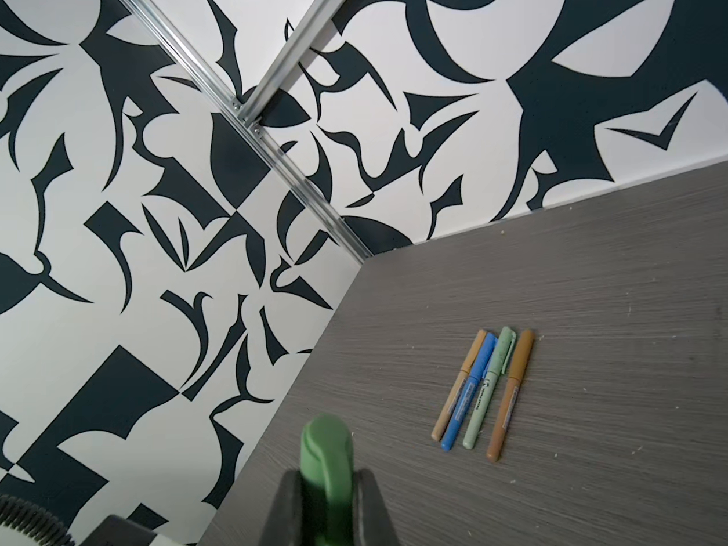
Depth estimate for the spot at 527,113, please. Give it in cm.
Depth: 54.8 cm.

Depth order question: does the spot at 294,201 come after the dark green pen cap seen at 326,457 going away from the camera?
yes

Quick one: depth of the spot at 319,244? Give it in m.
Close to 0.915 m.

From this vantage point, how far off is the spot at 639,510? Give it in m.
Estimated at 0.293 m.

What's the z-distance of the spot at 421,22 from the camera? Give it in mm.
That's 523 mm.

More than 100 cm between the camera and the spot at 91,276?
no

